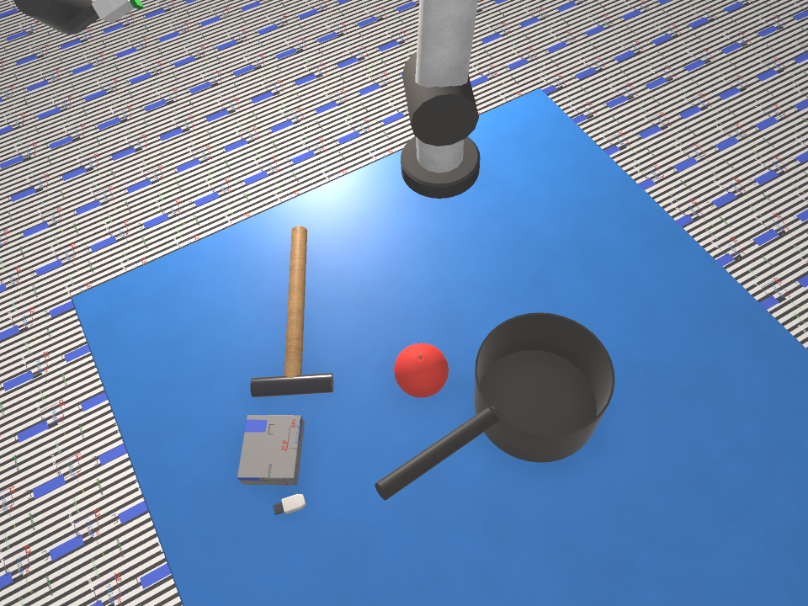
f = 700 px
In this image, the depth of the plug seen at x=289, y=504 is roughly 88.0cm.
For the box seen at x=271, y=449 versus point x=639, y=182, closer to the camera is the box seen at x=271, y=449.
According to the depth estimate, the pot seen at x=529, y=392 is 95.1cm from the camera.
